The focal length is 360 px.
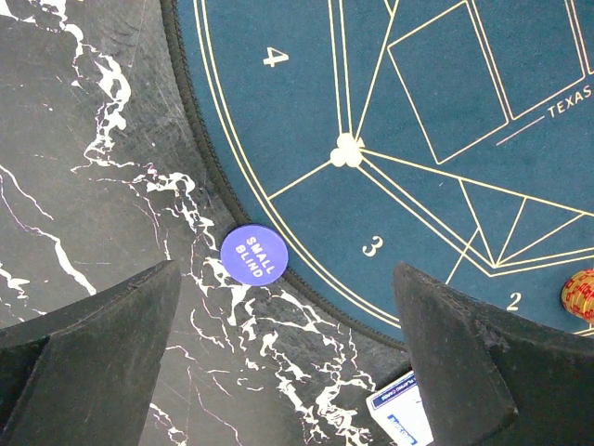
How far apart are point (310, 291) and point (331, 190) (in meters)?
0.079

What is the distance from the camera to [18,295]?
0.823ft

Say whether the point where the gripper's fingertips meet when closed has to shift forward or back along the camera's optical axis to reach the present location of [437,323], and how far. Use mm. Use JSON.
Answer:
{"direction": "back", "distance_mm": 46}

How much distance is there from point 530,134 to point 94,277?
0.332 meters

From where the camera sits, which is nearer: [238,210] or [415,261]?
[238,210]

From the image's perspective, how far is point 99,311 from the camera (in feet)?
0.301

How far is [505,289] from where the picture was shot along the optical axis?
11.89 inches

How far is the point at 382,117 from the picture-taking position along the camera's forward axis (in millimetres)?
247

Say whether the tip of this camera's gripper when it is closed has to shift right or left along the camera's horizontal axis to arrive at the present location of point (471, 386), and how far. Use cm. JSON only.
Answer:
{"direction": "right", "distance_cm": 4.4}

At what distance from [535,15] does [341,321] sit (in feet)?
0.833

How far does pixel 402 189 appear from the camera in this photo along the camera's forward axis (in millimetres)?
263

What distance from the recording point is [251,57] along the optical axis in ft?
0.736

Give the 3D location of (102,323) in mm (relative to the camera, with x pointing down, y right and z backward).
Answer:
(24, -47, -90)

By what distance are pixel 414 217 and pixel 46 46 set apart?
0.263 metres

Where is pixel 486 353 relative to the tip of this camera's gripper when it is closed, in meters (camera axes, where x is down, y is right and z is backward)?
(0.009, 0.044, 0.071)

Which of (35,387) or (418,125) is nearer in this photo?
(35,387)

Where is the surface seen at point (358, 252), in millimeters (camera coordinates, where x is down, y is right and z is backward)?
(20, 51, -273)

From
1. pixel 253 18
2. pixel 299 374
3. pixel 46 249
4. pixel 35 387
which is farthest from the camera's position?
pixel 299 374

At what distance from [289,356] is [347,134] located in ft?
0.591

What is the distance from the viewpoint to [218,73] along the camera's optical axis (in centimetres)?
22.5

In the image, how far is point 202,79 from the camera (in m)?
0.225

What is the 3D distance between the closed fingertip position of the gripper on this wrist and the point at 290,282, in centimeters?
12.5

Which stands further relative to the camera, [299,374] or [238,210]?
[299,374]

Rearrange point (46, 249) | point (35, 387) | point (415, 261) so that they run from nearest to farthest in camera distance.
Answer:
point (35, 387)
point (46, 249)
point (415, 261)

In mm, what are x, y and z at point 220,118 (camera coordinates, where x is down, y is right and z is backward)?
(-69, -45, -232)

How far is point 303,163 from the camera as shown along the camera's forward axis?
0.813 ft

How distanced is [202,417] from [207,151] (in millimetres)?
219
